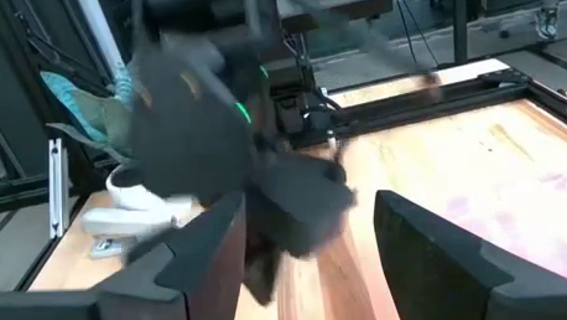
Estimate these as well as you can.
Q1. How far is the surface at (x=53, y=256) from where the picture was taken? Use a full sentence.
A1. Measured from the camera, the surface at (x=53, y=256) is 540 millimeters away.

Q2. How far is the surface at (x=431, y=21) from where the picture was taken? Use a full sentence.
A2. Measured from the camera, the surface at (x=431, y=21) is 3277 millimeters away.

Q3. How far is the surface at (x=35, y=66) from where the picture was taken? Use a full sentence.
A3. Measured from the camera, the surface at (x=35, y=66) is 552 millimeters away.

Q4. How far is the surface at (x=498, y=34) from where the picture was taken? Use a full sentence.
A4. Measured from the camera, the surface at (x=498, y=34) is 3126 millimeters away.

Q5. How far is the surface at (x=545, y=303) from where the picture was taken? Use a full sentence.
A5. Measured from the camera, the surface at (x=545, y=303) is 50 millimeters away.

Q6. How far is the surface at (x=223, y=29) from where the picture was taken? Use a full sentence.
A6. Measured from the camera, the surface at (x=223, y=29) is 208 millimeters away.

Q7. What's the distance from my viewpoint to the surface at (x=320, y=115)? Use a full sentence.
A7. The picture puts the surface at (x=320, y=115) at a depth of 646 millimeters.

